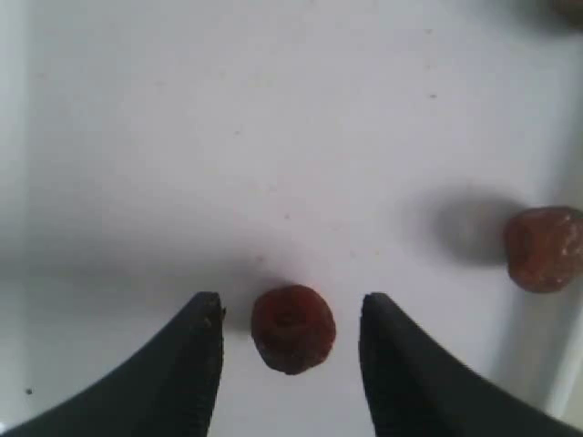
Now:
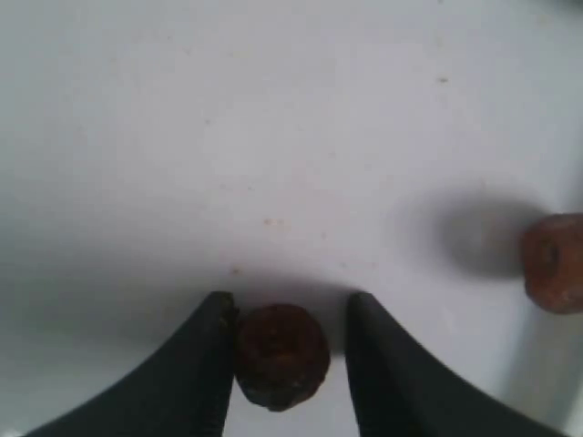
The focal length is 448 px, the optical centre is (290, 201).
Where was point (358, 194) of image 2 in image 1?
[363, 193]
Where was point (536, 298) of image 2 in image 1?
[518, 280]
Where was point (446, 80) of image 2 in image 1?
[436, 97]
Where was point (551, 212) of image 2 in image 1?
[529, 206]
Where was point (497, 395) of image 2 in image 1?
[489, 368]
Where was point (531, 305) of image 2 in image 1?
[514, 286]
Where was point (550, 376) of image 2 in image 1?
[535, 350]
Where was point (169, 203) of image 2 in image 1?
[204, 204]
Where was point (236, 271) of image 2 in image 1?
[260, 261]
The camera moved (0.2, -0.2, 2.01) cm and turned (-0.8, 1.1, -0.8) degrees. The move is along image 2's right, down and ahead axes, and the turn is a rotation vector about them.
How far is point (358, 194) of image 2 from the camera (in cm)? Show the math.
Match in image 1: (363, 193)
Lens distortion: small
Corrected for the turn = (363, 193) rotated by (0.8, -1.1, 0.8) degrees = (354, 188)
Parallax in y = 188 - 194 = -6 px, too small to triangulate
Depth by eye ~ 11.1 cm
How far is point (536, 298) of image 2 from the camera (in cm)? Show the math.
Match in image 1: (518, 280)
Lens distortion: small
Corrected for the turn = (518, 280) rotated by (0.8, -1.1, 0.8) degrees = (506, 276)
Parallax in x = 506 - 536 = -30 px
Pixels from centre = 506 - 290 = 216 px
Depth = (focal length * move right - pixels from centre * move ahead) / parallax = (448 * 0.2 - 216 * 2.01) / (-30) = (89.6 - 434.16) / (-30) = -344.56 / (-30) = 11.5 cm
